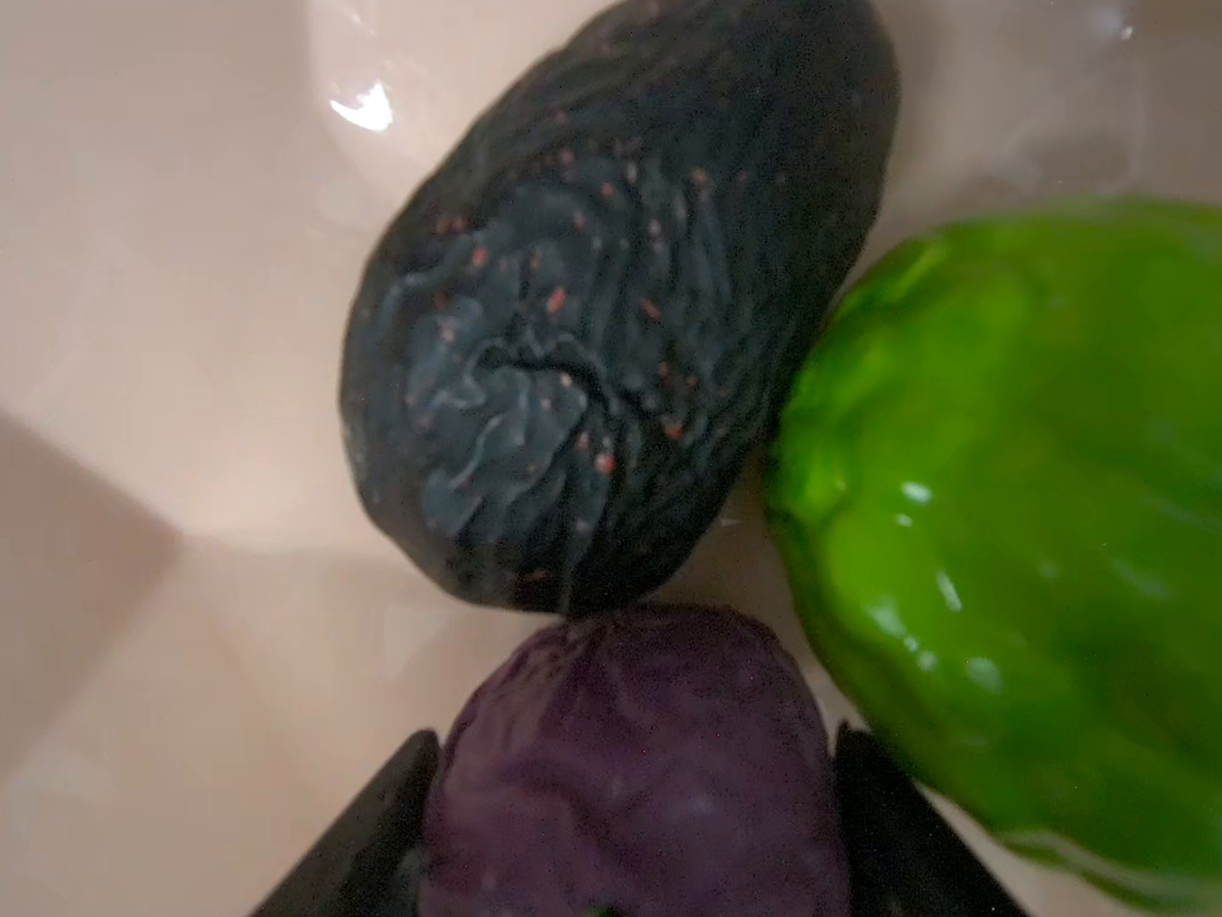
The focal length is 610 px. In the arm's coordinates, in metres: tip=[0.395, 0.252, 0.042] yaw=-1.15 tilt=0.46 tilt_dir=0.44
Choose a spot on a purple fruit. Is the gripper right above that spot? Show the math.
Purple fruit: pixel (632, 792)
Spot straight below the gripper: (637, 766)
Error right in the image ≈ 0.000 m
Error up in the image ≈ 0.012 m (measured in the arm's xy plane; from this camera angle, the point appears below the landing spot)
Image right, in the arm's axes = (cos(yaw), sin(yaw)) = (cos(-1.15), sin(-1.15)) = (0.408, -0.913)
Image up, in the arm's axes = (-sin(yaw), cos(yaw)) = (0.913, 0.408)
Move = error right * image right + error up * image up = 0.000 * (0.408, -0.913) + 0.012 * (0.913, 0.408) = (0.011, 0.005) m
New position = tip + move = (0.395, 0.252) + (0.011, 0.005) = (0.406, 0.257) m
Distance to move = sqrt(0.011^2 + 0.005^2) = 0.012 m
Lined up (within 0.02 m)? 0.012 < 0.02, so yes
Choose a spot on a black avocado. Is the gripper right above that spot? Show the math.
Black avocado: pixel (614, 285)
Spot straight below the gripper: (637, 766)
Error right in the image ≈ -0.001 m
Error up in the image ≈ 0.064 m
Image right, in the arm's axes = (cos(yaw), sin(yaw)) = (cos(-1.15), sin(-1.15)) = (0.408, -0.913)
Image up, in the arm's axes = (-sin(yaw), cos(yaw)) = (0.913, 0.408)
Move = error right * image right + error up * image up = -0.001 * (0.408, -0.913) + 0.064 * (0.913, 0.408) = (0.058, 0.027) m
New position = tip + move = (0.395, 0.252) + (0.058, 0.027) = (0.453, 0.279) m
Distance to move = sqrt(0.058^2 + 0.027^2) = 0.064 m
Lined up (within 0.02 m)? 0.064 >= 0.02, so no
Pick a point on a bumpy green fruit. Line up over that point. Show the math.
Bumpy green fruit: pixel (1168, 548)
Spot straight below the gripper: (637, 766)
Error right in the image ≈ 0.045 m
Error up in the image ≈ 0.041 m
Image right, in the arm's axes = (cos(yaw), sin(yaw)) = (cos(-1.15), sin(-1.15)) = (0.408, -0.913)
Image up, in the arm's axes = (-sin(yaw), cos(yaw)) = (0.913, 0.408)
Move = error right * image right + error up * image up = 0.045 * (0.408, -0.913) + 0.041 * (0.913, 0.408) = (0.056, -0.024) m
New position = tip + move = (0.395, 0.252) + (0.056, -0.024) = (0.451, 0.228) m
Distance to move = sqrt(0.056^2 + (-0.024)^2) = 0.061 m
Already lined up (within 0.02 m)? 0.061 >= 0.02, so no
